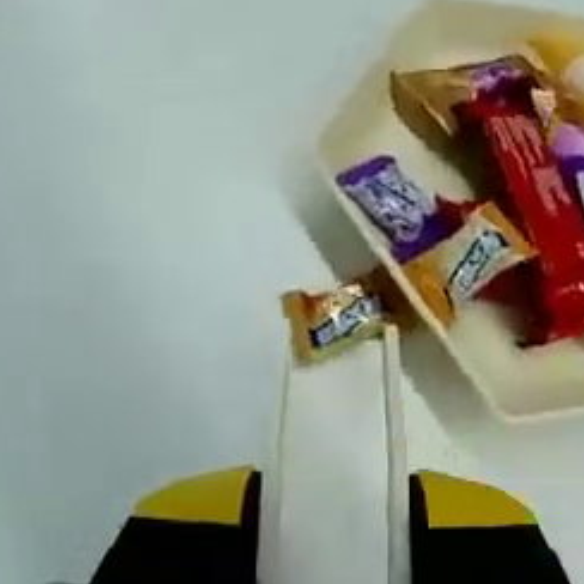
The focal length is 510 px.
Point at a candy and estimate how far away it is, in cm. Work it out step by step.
Location: (489, 245)
Edges: (424, 296), (514, 225)
Span in pixels = √((514 - 424)² + (296 - 225)²) = 115 px
Real span ≈ 4.0 cm
Distance from the camera = focal length · real span / span in pixels = 510 · 4.0 / 115 = 17.7 cm
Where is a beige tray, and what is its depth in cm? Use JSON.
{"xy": [568, 376], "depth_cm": 16.8}
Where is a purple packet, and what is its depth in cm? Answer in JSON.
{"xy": [376, 185], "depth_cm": 19.2}
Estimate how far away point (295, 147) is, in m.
0.220
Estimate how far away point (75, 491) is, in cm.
15.2
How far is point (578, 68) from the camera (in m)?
0.210
